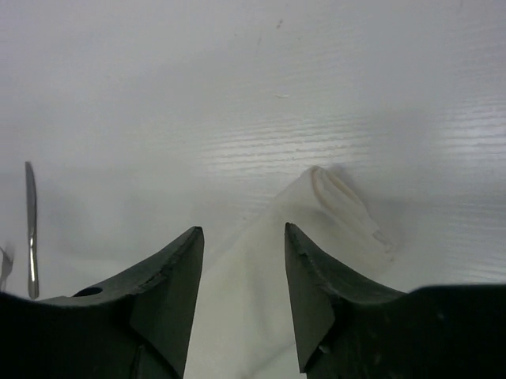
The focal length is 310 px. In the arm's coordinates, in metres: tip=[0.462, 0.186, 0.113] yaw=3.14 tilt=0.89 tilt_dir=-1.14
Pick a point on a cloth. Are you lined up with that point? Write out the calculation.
Cloth: pixel (340, 213)
Where the gripper would land if lowered vertically: (302, 208)
Offset right in the picture ≈ 0.026 m
Offset up in the picture ≈ -0.002 m
Picture right, in the arm's axes = (cos(yaw), sin(yaw)) = (cos(3.14), sin(3.14)) = (-1.000, 0.002)
Picture up, in the arm's axes = (-sin(yaw), cos(yaw)) = (-0.002, -1.000)
Move = offset right × picture right + offset up × picture up = 0.026 × (-1.000, 0.002) + (-0.002) × (-0.002, -1.000) = (-0.026, 0.002) m
Target = tip + move = (0.462, 0.186) + (-0.026, 0.002) = (0.436, 0.188) m
Length of the move = √((-0.026)² + 0.002²) = 0.026 m
Lined up (within 0.02 m)? 0.026 ≥ 0.02, so no
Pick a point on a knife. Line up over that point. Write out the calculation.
Knife: pixel (30, 229)
Where the gripper would land if lowered vertically: (302, 208)
Offset right in the picture ≈ -0.358 m
Offset up in the picture ≈ -0.046 m
Picture right, in the arm's axes = (cos(yaw), sin(yaw)) = (cos(3.14), sin(3.14)) = (-1.000, 0.002)
Picture up, in the arm's axes = (-sin(yaw), cos(yaw)) = (-0.002, -1.000)
Move = offset right × picture right + offset up × picture up = -0.358 × (-1.000, 0.002) + (-0.046) × (-0.002, -1.000) = (0.358, 0.045) m
Target = tip + move = (0.462, 0.186) + (0.358, 0.045) = (0.820, 0.231) m
Length of the move = √(0.358² + 0.045²) = 0.361 m
Lined up already (within 0.02 m)? 0.361 ≥ 0.02, so no
